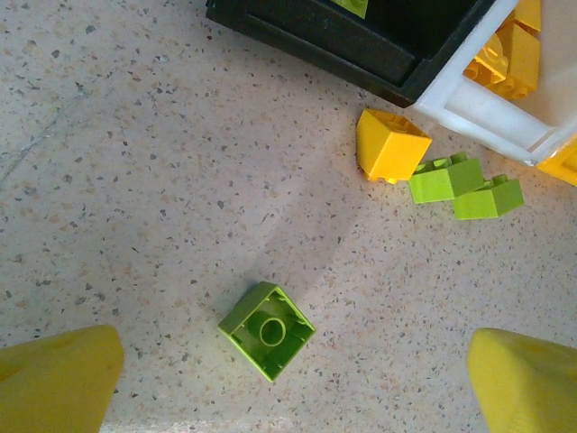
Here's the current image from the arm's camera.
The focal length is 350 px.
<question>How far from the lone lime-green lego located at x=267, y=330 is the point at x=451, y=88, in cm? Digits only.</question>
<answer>16.3</answer>
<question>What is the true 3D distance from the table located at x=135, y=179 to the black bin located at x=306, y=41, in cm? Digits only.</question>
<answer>10.3</answer>
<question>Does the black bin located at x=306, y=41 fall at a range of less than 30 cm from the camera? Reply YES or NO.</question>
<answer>YES</answer>
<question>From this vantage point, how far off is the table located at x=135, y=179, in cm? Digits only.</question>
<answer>15.9</answer>
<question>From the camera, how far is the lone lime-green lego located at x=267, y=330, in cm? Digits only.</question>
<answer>16.8</answer>
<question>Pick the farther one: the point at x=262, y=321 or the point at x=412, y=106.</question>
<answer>point at x=412, y=106</answer>
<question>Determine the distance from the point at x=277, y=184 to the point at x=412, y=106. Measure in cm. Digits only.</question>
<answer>9.0</answer>
